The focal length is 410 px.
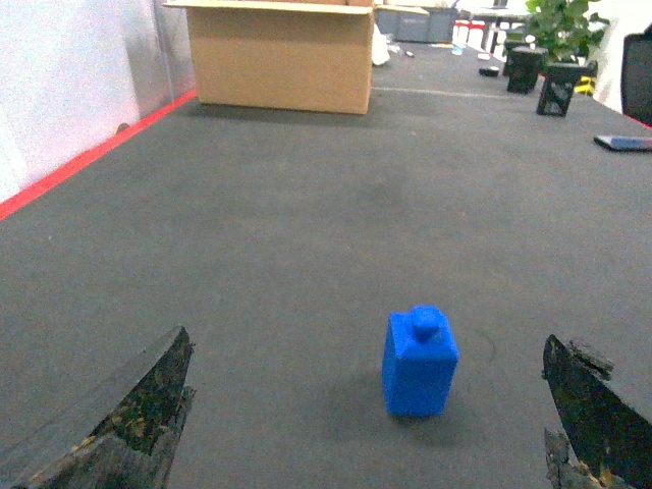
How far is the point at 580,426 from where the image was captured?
0.09 metres

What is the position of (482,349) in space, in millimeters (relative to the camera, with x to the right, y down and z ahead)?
(139, 91, 394)

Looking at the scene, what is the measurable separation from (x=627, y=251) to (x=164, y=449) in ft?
2.13

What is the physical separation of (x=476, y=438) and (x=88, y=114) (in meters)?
0.88

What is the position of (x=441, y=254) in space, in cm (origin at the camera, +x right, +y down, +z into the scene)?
(13.6, -0.1, 53.6)

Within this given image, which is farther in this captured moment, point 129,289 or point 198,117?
point 198,117

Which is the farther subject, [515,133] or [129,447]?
[515,133]

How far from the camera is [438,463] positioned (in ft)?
0.99

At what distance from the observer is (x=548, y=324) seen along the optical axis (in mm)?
428

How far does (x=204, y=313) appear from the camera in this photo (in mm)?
424

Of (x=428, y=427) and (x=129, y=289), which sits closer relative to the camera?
(x=428, y=427)

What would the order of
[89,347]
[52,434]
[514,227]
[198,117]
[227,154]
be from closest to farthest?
1. [52,434]
2. [89,347]
3. [514,227]
4. [227,154]
5. [198,117]

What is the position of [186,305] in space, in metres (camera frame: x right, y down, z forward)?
(-0.158, 0.053, 0.434)

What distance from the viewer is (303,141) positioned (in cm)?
89.5

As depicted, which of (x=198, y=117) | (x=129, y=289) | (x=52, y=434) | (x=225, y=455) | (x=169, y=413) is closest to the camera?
(x=52, y=434)

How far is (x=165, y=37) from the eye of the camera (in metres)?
1.07

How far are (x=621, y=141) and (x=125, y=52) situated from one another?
1.15 meters

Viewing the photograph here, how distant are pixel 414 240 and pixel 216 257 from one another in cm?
26.0

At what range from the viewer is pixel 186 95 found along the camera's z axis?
1201 millimetres

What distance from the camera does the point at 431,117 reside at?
1.10m

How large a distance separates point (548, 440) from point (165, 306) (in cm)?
40.8

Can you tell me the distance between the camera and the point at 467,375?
1.203 feet

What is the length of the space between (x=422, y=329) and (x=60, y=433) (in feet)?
0.83
